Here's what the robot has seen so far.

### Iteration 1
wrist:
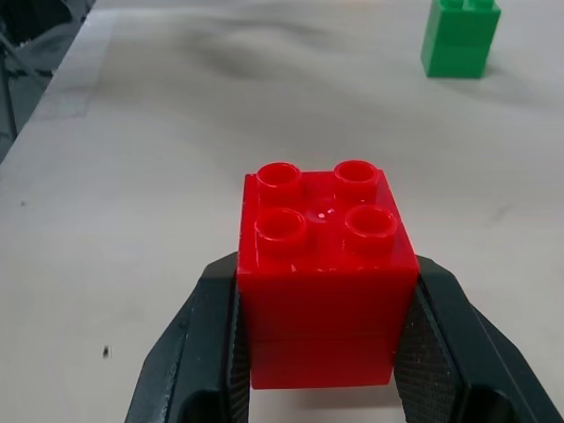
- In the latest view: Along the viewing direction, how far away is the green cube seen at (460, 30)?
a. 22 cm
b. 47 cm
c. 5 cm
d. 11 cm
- a. 22 cm

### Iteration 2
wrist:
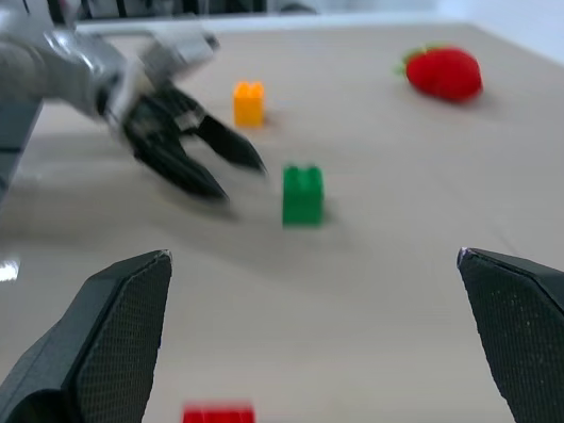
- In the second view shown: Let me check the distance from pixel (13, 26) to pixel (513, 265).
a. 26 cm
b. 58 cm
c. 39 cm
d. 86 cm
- c. 39 cm
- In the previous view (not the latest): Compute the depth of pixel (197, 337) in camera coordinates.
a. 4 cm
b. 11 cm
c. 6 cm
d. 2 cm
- c. 6 cm
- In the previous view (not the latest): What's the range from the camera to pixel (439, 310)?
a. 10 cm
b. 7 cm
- b. 7 cm
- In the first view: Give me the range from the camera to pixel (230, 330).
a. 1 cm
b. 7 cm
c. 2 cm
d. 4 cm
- b. 7 cm
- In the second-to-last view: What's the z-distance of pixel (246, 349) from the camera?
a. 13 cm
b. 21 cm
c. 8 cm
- c. 8 cm
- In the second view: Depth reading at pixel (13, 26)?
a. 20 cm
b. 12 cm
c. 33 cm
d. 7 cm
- c. 33 cm
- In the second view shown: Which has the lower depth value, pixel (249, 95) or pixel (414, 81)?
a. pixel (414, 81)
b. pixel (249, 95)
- b. pixel (249, 95)
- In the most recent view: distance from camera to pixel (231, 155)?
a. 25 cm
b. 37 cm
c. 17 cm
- b. 37 cm
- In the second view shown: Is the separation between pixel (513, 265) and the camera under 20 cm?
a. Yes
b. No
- a. Yes
